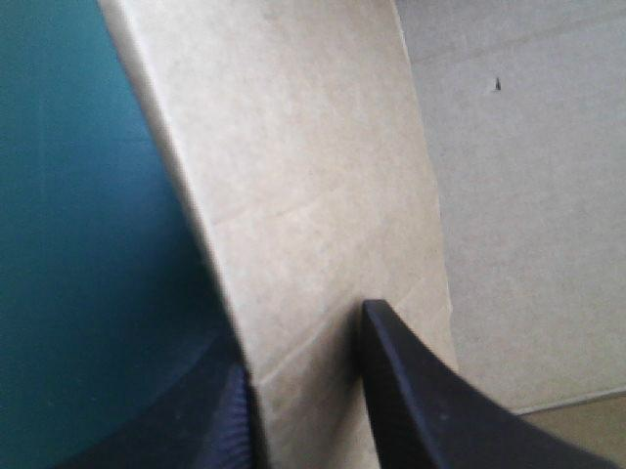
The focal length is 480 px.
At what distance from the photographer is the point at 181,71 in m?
0.08

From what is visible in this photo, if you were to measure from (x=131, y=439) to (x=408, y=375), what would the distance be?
44 mm

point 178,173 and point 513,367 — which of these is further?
point 513,367

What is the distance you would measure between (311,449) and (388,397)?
0.02 metres

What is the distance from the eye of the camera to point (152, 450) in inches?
2.46

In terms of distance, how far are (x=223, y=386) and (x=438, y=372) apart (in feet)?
0.12

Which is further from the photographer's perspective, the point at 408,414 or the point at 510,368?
the point at 510,368

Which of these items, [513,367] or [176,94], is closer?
[176,94]

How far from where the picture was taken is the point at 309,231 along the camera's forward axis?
10.8 cm

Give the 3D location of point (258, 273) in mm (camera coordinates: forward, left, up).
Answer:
(90, 9, -12)

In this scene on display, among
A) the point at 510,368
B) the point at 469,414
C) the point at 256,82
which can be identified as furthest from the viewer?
the point at 510,368

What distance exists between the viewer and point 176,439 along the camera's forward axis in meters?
0.07

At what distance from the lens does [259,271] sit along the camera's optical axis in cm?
9.0

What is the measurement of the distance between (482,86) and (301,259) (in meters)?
0.17

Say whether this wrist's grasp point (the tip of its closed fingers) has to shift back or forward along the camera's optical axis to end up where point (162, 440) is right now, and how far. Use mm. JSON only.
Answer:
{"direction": "back", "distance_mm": 55}

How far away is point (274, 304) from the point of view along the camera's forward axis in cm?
9.3

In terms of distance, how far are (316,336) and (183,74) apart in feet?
0.20

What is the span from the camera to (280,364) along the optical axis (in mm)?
93

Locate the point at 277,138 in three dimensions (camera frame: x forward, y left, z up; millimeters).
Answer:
(100, 7, 15)

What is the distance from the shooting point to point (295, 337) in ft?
0.32

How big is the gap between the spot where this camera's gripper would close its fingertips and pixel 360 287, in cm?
1.8

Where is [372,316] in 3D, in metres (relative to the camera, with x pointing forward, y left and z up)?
(0.105, -0.014, -0.023)

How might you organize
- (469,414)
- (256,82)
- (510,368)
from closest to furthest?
(469,414), (256,82), (510,368)

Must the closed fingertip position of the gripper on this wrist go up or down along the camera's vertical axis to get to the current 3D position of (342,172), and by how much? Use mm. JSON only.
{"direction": "up", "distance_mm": 42}

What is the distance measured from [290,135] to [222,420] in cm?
5.9

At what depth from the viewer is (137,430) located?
0.07 metres

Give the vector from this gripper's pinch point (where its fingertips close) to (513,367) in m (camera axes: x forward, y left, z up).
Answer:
(0.115, -0.096, -0.044)
